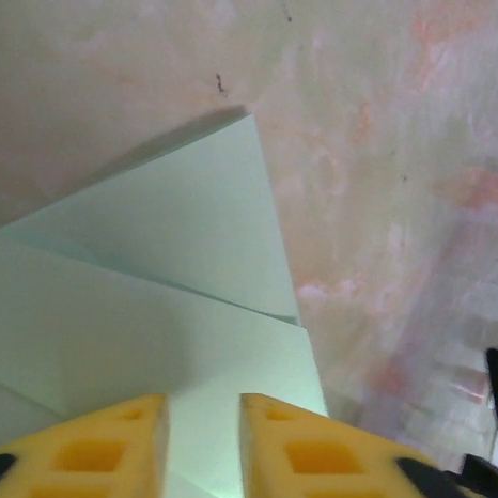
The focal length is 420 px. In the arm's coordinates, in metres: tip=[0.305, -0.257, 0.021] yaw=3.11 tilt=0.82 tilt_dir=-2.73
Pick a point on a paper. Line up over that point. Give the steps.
Paper: at (78, 336)
Where the gripper would land: (178, 374)
Offset right in the image: about -0.026 m
Offset up in the image: about 0.016 m
Image right, in the arm's axes = (cos(yaw), sin(yaw)) = (cos(3.11), sin(3.11)) = (-1.000, 0.032)
Image up, in the arm's axes = (-sin(yaw), cos(yaw)) = (-0.032, -1.000)
Move = offset right * image right + offset up * image up = -0.026 * (-1.000, 0.032) + 0.016 * (-0.032, -1.000) = (0.025, -0.017) m
Goal = tip + move = (0.305, -0.257) + (0.025, -0.017) = (0.330, -0.274) m
Length of the move = sqrt(0.025^2 + (-0.017)^2) = 0.030 m
Already lined up (within 0.02 m)? 0.030 >= 0.02, so no
